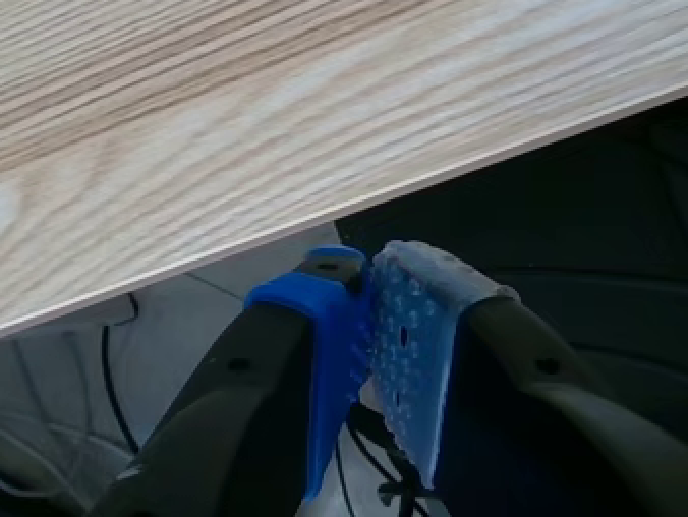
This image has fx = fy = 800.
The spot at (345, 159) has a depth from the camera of 0.180 meters.
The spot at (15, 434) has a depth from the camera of 0.861 meters.
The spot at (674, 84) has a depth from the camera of 0.169 meters.
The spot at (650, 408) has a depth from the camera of 0.376 meters.
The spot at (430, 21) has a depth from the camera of 0.177 meters.
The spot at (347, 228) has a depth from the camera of 0.395 meters.
